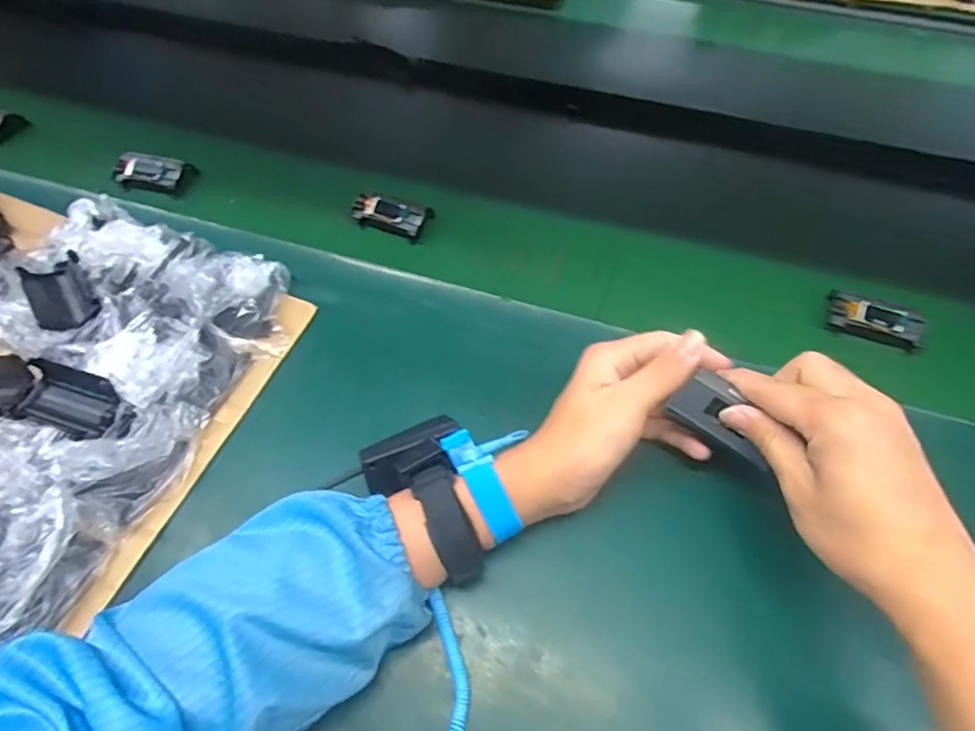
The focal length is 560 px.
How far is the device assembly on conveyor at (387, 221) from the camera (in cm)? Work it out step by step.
Edge pixels: (353, 203), (424, 225)
Actual size: about 7.2 cm
Size in the image = sqrt((424 - 353)^2 + (225 - 203)^2) = 74 px
Distance = focal length * actual size / size in the image = 560 * 7.2 / 74 = 54.5 cm
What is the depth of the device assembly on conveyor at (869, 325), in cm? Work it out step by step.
Edge pixels: (826, 308), (923, 335)
Actual size: about 8.4 cm
Size in the image = sqrt((923 - 826)^2 + (335 - 308)^2) = 101 px
Distance = focal length * actual size / size in the image = 560 * 8.4 / 101 = 46.6 cm
